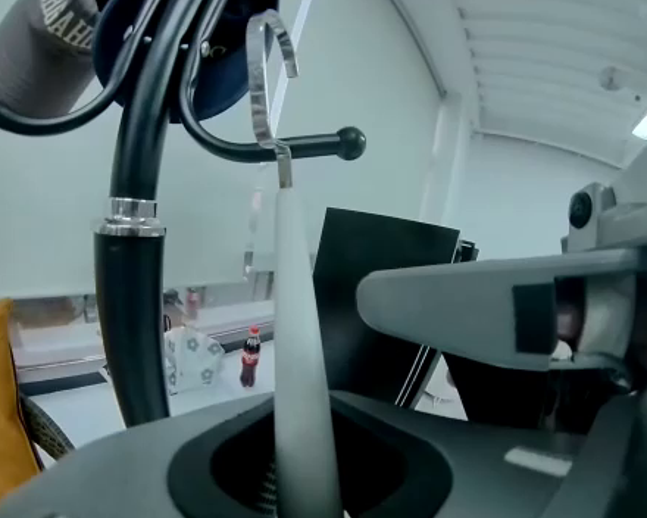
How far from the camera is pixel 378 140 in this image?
120.9 cm

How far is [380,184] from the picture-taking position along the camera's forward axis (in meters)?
1.335

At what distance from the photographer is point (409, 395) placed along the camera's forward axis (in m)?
0.797

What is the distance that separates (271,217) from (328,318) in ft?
1.316

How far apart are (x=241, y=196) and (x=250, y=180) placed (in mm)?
60

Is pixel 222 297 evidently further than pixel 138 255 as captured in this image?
Yes

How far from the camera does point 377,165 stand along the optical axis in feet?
4.132

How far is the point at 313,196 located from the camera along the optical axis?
0.911 metres

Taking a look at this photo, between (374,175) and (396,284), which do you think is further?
(374,175)

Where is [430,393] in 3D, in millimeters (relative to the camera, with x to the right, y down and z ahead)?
(777, 928, 1336)

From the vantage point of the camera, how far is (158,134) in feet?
0.367

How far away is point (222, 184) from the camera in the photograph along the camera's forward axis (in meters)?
0.594

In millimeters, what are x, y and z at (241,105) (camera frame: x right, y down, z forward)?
(-228, -460, 569)

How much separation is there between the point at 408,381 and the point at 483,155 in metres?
3.238

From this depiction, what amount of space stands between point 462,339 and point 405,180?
177.1 centimetres

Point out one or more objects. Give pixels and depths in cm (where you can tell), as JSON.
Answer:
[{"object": "ball-tipped stand peg", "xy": [315, 143], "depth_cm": 13.2}, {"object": "cola bottle", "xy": [252, 353], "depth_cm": 67.2}, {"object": "metal hook", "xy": [258, 96]}]

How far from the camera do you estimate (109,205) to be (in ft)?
0.338

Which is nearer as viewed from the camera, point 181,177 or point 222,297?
point 181,177
